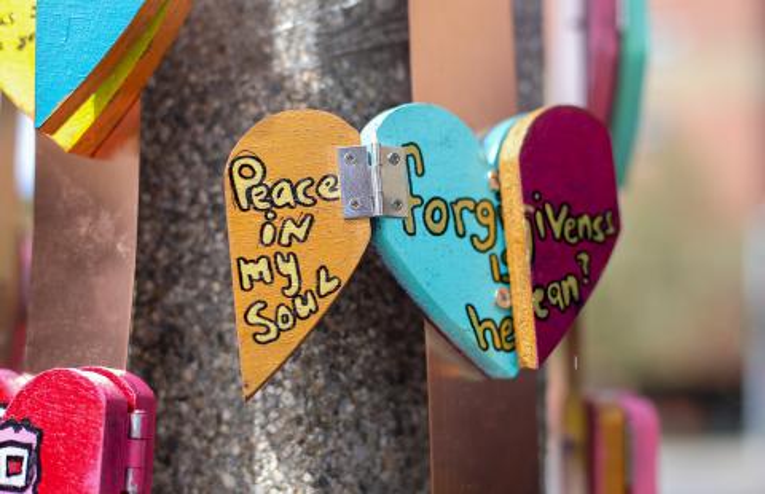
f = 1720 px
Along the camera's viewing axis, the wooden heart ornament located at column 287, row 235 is 60 centimetres out.
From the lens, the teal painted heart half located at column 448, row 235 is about 62 centimetres away.
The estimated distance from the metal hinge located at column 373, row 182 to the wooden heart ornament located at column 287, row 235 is 4 centimetres.
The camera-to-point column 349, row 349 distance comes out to 67 centimetres.
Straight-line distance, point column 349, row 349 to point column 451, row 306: 6 centimetres.
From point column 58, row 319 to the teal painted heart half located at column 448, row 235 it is 15 centimetres.
